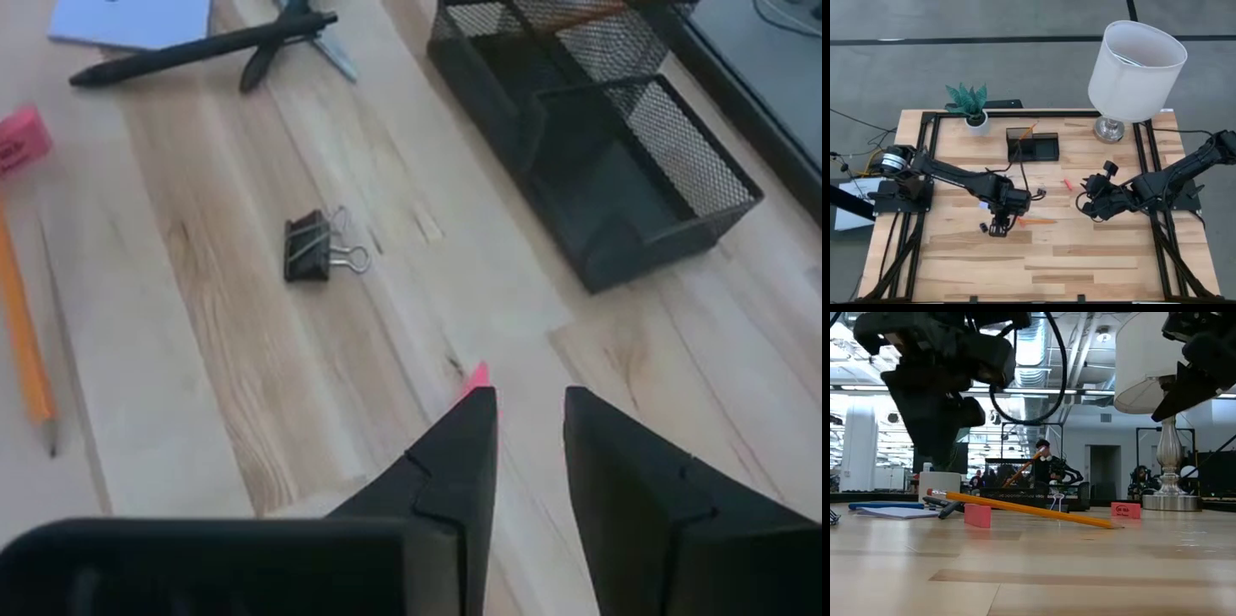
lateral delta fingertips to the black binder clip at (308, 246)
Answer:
9.0 cm to the left
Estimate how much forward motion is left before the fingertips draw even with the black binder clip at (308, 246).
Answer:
15.9 cm
